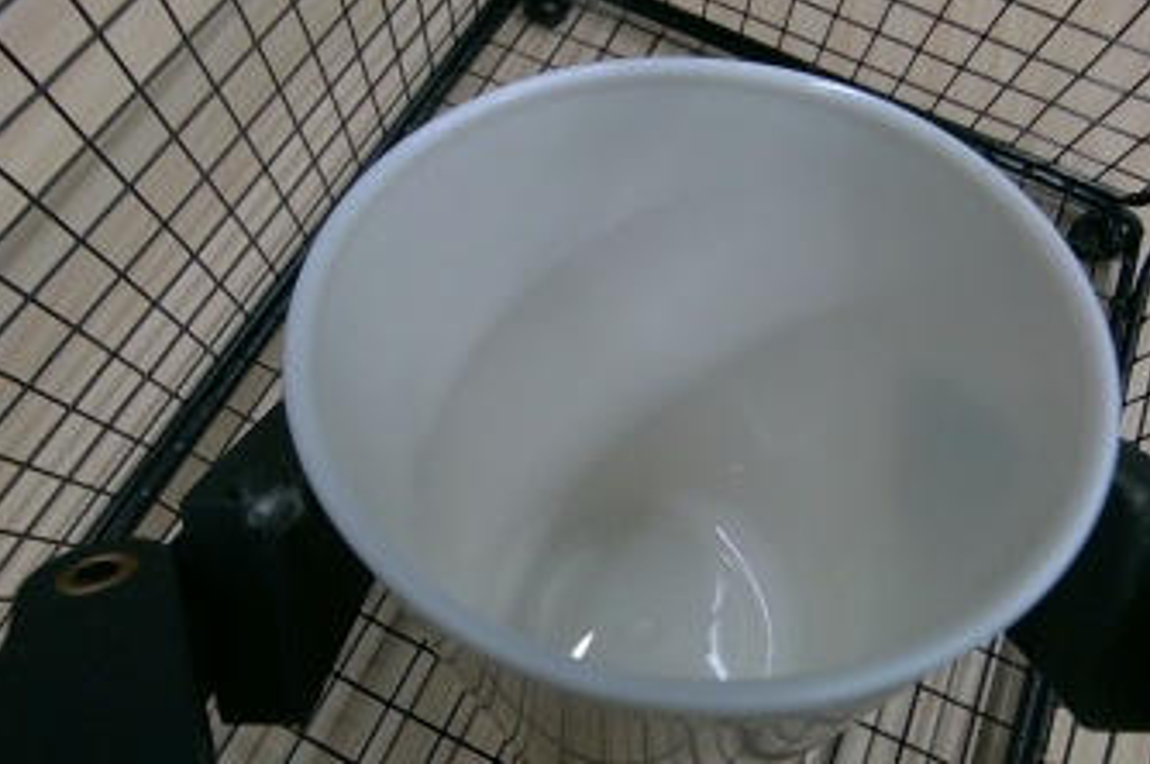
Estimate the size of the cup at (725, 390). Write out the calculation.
Real span: about 6.4 cm
Edges: (288, 350), (1118, 426)
Span in pixels = sqrt((1118 - 288)^2 + (426 - 350)^2) = 833 px
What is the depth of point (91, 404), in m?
0.18
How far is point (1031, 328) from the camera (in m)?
0.06
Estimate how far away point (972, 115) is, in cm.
23.5
